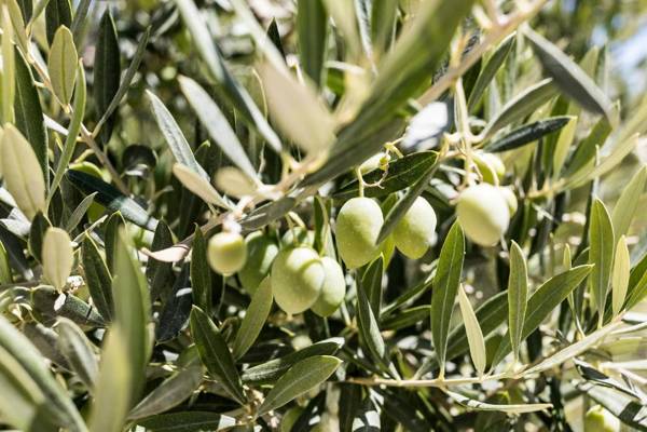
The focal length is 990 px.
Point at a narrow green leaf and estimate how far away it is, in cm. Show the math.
Location: (446, 289)
Opposite edges: (440, 375), (455, 223)
Size in the image = √((455 - 440)² + (375 - 223)²) = 153 px
Physical size ≈ 5.2 cm
Distance from the camera = focal length × physical size / size in the image = 990 × 5.2 / 153 = 33.6 cm
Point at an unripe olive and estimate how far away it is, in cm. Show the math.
Location: (358, 231)
Opposite edges: (354, 268), (362, 197)
Size in the image = √((362 - 354)² + (268 - 197)²) = 71 px
Physical size ≈ 2.2 cm
Distance from the camera = focal length × physical size / size in the image = 990 × 2.2 / 71 = 30.7 cm
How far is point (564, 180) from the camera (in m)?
0.439
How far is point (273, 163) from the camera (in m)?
0.394
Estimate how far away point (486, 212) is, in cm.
27.2
